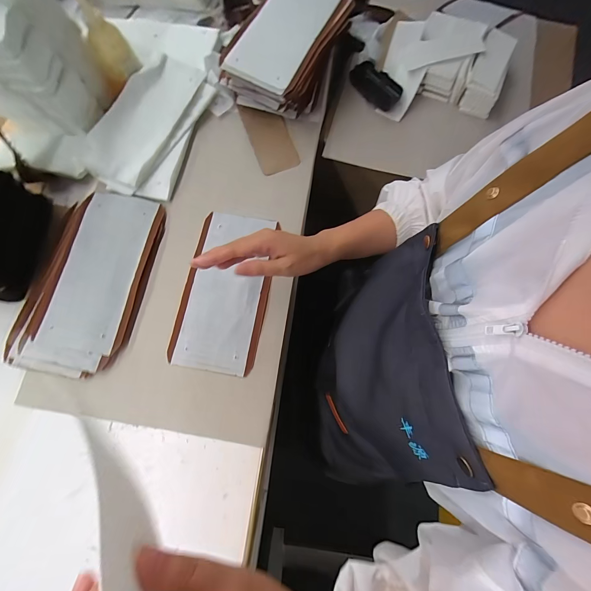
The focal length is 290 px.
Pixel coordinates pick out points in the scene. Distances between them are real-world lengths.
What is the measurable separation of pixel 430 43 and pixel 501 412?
0.677 m

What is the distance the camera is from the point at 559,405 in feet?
0.588

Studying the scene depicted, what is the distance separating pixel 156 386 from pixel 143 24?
662 mm

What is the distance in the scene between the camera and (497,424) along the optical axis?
209 millimetres

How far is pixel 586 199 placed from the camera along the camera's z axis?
0.186m

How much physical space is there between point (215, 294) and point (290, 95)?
13.53 inches

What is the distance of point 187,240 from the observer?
0.491 metres

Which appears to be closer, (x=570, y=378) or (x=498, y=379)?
(x=570, y=378)

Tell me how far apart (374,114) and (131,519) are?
2.499ft

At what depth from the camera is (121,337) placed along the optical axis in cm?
43.6

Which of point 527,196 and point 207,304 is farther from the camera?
point 207,304

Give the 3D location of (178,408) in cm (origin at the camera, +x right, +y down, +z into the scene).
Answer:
(-16.4, 15.8, 41.1)

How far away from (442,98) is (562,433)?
63.8 cm

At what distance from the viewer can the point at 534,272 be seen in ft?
0.665

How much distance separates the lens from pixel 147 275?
0.467 m

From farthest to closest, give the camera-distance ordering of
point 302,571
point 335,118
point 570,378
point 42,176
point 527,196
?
1. point 302,571
2. point 335,118
3. point 42,176
4. point 527,196
5. point 570,378

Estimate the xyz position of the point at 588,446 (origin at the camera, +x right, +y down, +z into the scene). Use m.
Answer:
(0.167, 0.086, 0.168)

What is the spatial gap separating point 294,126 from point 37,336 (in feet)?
1.735

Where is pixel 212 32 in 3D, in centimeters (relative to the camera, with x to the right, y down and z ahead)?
(-15.5, -49.3, 55.0)

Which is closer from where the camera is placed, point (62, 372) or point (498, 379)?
point (498, 379)

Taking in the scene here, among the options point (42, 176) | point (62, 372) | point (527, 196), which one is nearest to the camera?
point (527, 196)

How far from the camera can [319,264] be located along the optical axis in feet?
1.243

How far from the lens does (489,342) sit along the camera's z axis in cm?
22.3
